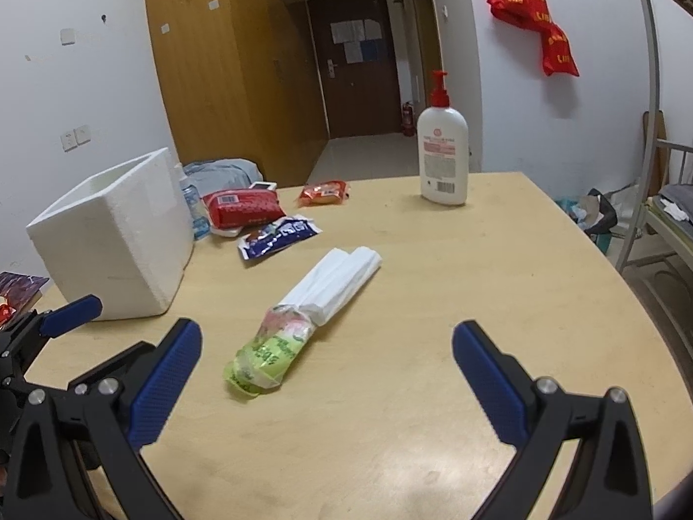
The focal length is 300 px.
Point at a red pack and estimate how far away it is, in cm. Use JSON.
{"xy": [247, 207], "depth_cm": 43.7}
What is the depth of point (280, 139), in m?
2.091
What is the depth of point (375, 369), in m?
0.222
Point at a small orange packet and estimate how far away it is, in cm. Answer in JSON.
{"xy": [335, 191], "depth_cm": 49.8}
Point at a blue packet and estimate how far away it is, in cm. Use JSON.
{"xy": [286, 231], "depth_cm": 40.7}
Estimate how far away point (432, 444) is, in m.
0.157
